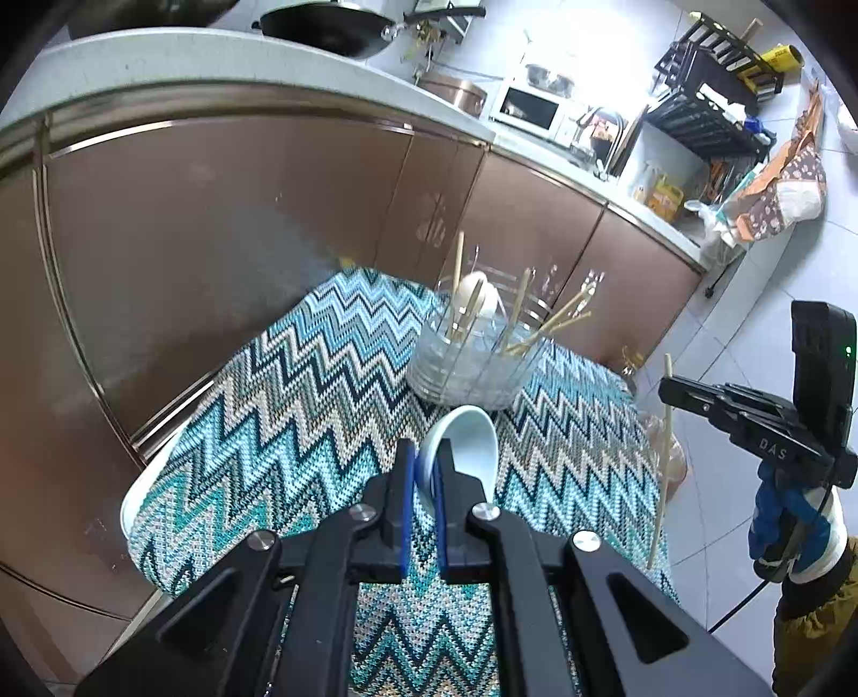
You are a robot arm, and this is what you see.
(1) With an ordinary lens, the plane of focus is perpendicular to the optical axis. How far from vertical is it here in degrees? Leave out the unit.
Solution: 36
